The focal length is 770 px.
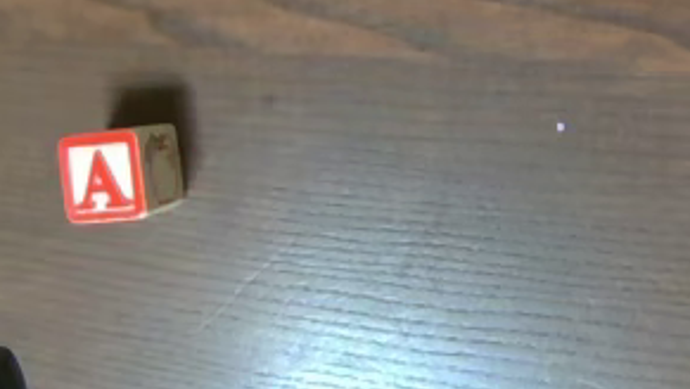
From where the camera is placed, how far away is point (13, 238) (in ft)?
0.98

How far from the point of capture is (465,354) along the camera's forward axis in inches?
10.38

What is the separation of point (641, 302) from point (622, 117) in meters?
0.06

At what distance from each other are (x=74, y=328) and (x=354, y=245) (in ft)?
0.38

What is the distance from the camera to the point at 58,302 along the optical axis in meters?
0.30

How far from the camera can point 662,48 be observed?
23.4 cm

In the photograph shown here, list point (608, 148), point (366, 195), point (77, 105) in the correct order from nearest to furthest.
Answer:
point (608, 148), point (366, 195), point (77, 105)

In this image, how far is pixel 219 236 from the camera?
0.28 meters

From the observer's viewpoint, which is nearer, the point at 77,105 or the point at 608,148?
the point at 608,148

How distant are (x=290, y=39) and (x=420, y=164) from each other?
62 mm

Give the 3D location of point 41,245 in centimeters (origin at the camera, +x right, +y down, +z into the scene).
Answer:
(-11.6, 1.9, 29.6)

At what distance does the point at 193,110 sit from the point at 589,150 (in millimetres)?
136

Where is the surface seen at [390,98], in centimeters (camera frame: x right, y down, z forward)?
(1.5, -3.2, 25.6)

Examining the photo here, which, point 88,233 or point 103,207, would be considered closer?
point 103,207

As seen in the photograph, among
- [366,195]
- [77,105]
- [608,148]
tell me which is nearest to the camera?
[608,148]

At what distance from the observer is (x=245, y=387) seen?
28.5cm

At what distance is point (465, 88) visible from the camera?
25.0 cm

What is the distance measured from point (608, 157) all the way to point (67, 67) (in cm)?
19.4

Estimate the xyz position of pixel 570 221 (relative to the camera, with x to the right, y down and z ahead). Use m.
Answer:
(0.072, 0.008, 0.249)

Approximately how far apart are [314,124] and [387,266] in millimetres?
54

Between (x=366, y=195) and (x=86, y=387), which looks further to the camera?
(x=86, y=387)

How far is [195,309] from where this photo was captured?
28.5cm

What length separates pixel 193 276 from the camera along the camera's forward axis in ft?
0.93
